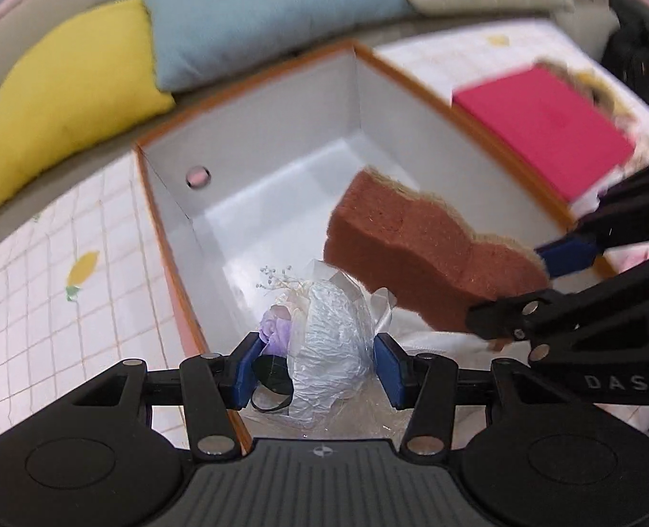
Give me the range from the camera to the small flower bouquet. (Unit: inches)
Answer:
about 5.2 inches
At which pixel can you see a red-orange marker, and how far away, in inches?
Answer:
not in this picture
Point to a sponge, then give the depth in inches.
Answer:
[421, 263], 5.7 inches
